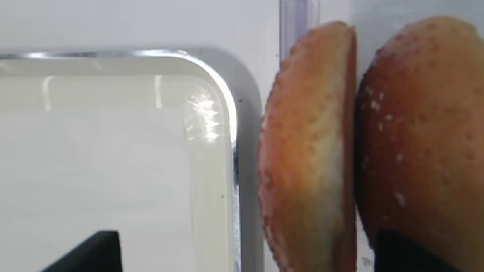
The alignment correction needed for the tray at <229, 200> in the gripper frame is 0.9 centimeters to the left and 2.8 centimeters down.
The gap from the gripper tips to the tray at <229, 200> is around 10.0 centimeters.
